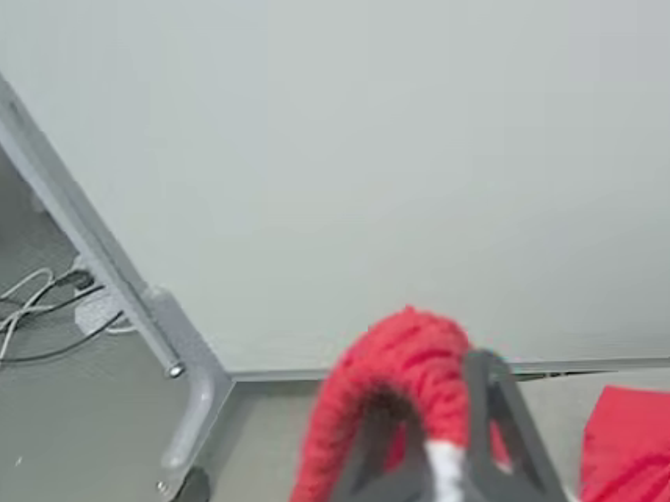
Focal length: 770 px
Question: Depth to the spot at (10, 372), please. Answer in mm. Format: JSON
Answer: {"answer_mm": 1456}

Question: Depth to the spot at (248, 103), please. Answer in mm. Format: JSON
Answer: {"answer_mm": 786}

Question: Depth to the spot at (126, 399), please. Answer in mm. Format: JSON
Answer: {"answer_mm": 1274}

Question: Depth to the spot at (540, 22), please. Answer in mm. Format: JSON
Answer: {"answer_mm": 634}

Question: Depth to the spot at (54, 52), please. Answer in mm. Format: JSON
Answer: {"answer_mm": 824}

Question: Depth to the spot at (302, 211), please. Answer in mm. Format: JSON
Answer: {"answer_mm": 859}

